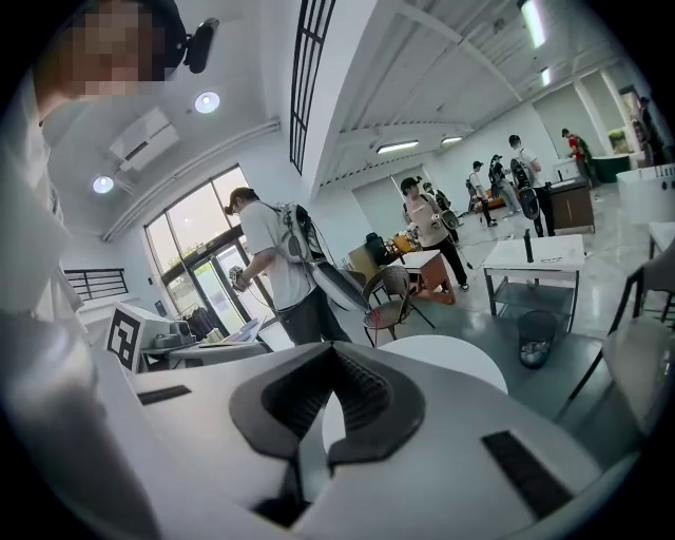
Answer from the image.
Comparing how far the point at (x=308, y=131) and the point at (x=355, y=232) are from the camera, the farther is the point at (x=355, y=232).
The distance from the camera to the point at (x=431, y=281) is 5.5 feet.
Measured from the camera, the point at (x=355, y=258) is 13.5 feet away.
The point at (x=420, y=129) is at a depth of 9.3 feet.
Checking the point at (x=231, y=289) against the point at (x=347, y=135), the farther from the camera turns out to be the point at (x=231, y=289).
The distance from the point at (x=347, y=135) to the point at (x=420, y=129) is 7.3 feet.
